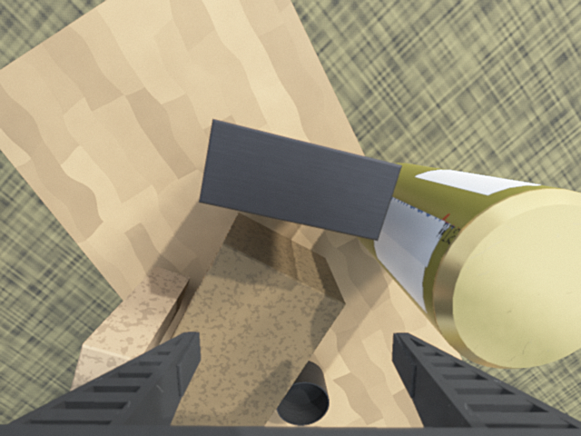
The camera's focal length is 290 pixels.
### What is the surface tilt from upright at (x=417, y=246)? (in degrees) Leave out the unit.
0

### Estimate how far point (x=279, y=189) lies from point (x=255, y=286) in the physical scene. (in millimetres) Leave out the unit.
71

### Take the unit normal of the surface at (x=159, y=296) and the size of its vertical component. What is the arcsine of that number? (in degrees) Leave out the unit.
0

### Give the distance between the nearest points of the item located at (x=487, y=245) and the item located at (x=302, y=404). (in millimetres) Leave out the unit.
107

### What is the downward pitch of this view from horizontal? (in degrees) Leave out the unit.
75

